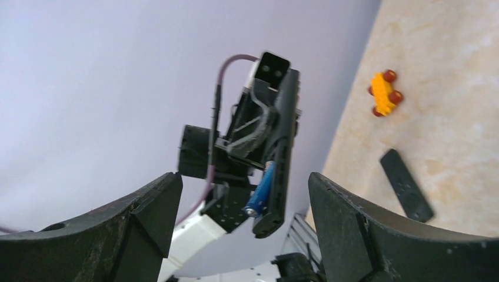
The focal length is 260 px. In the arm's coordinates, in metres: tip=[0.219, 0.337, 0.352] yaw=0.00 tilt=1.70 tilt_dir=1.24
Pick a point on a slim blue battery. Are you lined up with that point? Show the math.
Slim blue battery: at (255, 205)
Where the gripper would land, going straight down: (276, 188)
Error right in the picture ≈ -0.015 m
Error up in the picture ≈ -0.002 m
Picture right, in the arm's axes = (cos(yaw), sin(yaw)) = (cos(0.00), sin(0.00)) = (1.000, 0.000)
Picture up, in the arm's axes = (-sin(yaw), cos(yaw)) = (0.000, 1.000)
Move = error right × picture right + error up × picture up = -0.015 × (1.000, 0.000) + (-0.002) × (0.000, 1.000) = (-0.015, -0.002) m
New position = tip + move = (0.219, 0.337) + (-0.015, -0.002) = (0.204, 0.335) m
Distance to move = √((-0.015)² + (-0.002)²) = 0.015 m
Lined up (within 0.02 m)? 0.015 < 0.02, so yes
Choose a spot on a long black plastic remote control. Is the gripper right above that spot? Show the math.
Long black plastic remote control: at (413, 201)
Where the gripper would land, going straight down: (276, 188)
Error right in the picture ≈ -0.071 m, ignoring height (the point only appears right of the landing spot because of the viewpoint)
Error up in the picture ≈ 0.187 m, ignoring height (the point only appears below the landing spot because of the viewpoint)
Picture right, in the arm's axes = (cos(yaw), sin(yaw)) = (cos(0.00), sin(0.00)) = (1.000, 0.000)
Picture up, in the arm's axes = (-sin(yaw), cos(yaw)) = (0.000, 1.000)
Move = error right × picture right + error up × picture up = -0.071 × (1.000, 0.000) + 0.187 × (0.000, 1.000) = (-0.071, 0.187) m
New position = tip + move = (0.219, 0.337) + (-0.071, 0.187) = (0.148, 0.524) m
Distance to move = √((-0.071)² + 0.187²) = 0.200 m
Lined up (within 0.02 m)? 0.200 ≥ 0.02, so no
